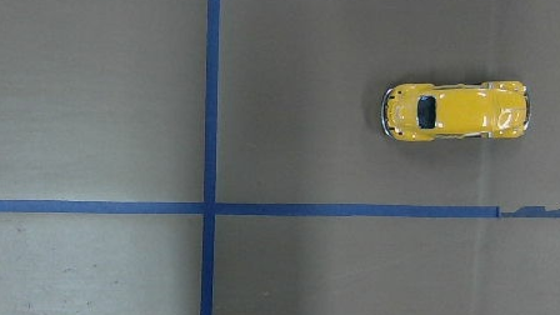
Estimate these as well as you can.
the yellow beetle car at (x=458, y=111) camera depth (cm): 46.1
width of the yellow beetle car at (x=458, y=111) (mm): 43
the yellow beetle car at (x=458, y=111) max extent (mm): 119
